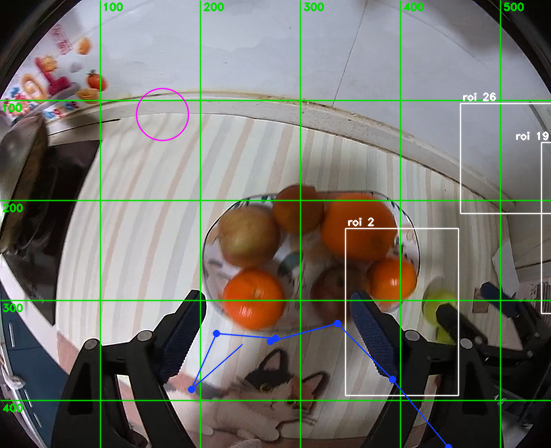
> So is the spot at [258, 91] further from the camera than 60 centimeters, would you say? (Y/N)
N
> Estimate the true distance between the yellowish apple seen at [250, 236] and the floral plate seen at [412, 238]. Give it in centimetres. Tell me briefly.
I'd say 21.7 centimeters.
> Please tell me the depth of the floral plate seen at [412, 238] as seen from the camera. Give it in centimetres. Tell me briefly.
It's about 24.8 centimeters away.
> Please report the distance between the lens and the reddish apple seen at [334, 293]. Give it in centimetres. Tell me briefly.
Roughly 19.1 centimeters.
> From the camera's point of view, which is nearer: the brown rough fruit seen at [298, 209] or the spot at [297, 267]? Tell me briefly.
the brown rough fruit seen at [298, 209]
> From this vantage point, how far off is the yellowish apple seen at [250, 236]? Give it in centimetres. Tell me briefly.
Maybe 19.7 centimeters.
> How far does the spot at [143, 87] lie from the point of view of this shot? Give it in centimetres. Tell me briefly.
About 25.2 centimeters from the camera.
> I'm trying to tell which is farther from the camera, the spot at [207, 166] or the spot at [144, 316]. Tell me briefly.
Looks like the spot at [207, 166].
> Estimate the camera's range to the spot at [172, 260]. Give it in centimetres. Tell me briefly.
The depth is 25.6 centimeters.
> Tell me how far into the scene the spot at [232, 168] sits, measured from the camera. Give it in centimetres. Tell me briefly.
Roughly 29.0 centimeters from the viewpoint.
